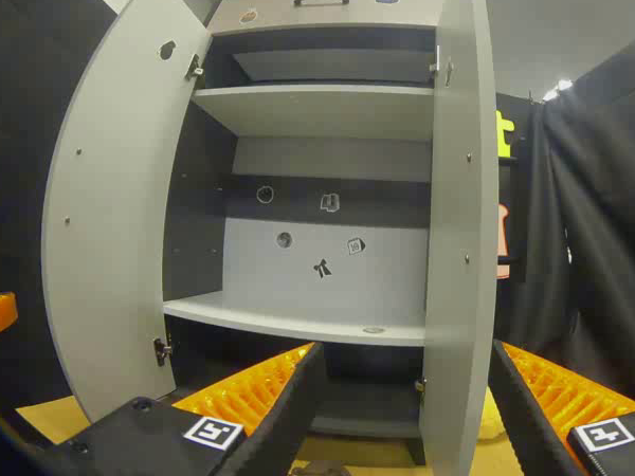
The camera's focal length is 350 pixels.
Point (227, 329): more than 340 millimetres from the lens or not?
yes
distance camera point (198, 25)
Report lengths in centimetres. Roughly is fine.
~53 centimetres
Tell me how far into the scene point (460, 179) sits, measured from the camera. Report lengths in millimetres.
~288 millimetres
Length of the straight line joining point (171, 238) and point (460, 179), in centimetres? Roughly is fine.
~53 centimetres
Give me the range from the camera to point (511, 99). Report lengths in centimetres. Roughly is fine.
~125 centimetres
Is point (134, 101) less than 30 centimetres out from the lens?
no
